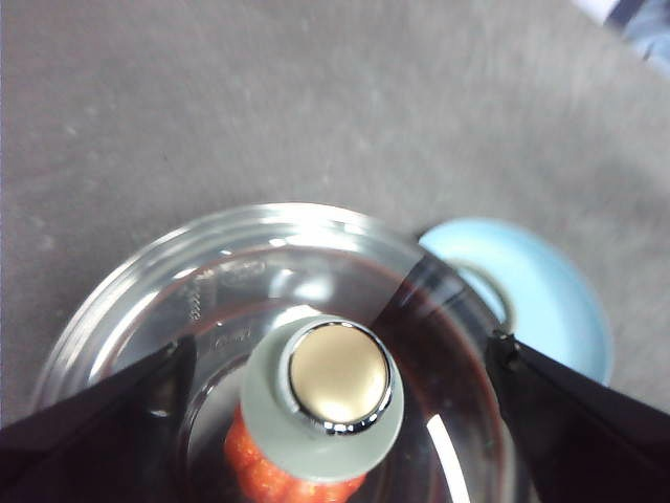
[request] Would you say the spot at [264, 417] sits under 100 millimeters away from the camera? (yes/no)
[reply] no
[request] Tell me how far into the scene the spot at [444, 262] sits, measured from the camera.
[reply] 283 millimeters
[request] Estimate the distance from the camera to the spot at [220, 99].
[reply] 503 millimeters
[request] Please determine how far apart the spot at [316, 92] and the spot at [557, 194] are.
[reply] 299 millimeters
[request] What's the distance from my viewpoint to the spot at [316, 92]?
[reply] 542 millimeters
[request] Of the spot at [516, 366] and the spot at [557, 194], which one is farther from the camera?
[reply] the spot at [557, 194]
